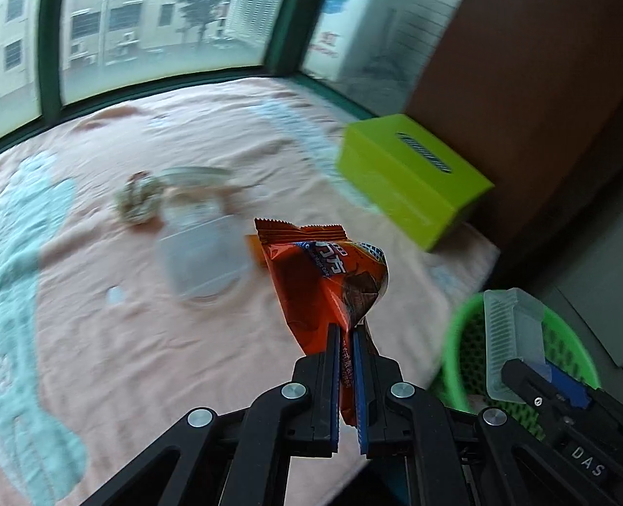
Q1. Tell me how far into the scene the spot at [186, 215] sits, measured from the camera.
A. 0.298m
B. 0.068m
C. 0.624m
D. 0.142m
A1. A

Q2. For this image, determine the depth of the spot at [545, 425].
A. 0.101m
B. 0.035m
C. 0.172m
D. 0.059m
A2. A

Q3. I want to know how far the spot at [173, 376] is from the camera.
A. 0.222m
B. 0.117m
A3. A

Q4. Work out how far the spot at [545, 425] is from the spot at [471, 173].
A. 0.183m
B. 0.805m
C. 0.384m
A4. C

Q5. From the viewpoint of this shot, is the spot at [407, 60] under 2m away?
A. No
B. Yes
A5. B

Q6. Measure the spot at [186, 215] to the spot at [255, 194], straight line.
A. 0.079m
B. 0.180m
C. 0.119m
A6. C

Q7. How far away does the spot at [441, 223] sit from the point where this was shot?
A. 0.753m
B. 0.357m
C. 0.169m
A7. B

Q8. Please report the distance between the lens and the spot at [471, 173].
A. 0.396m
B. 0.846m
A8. A

